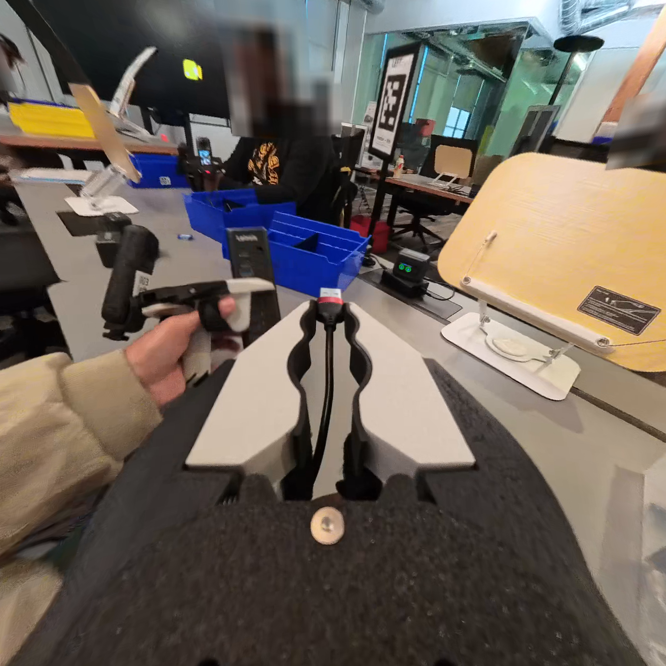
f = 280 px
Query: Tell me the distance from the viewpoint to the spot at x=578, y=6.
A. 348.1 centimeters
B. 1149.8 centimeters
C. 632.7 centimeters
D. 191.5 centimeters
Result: A
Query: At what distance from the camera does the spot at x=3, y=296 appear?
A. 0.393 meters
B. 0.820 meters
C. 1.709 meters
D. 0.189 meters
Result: B
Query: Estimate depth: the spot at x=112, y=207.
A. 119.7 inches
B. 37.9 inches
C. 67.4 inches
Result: B
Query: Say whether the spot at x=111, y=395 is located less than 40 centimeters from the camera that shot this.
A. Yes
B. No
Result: A
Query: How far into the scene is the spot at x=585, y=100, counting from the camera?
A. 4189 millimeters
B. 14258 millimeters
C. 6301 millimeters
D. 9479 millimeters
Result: A
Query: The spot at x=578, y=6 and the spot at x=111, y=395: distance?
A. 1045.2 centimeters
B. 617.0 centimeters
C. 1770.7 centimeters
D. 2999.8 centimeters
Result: B
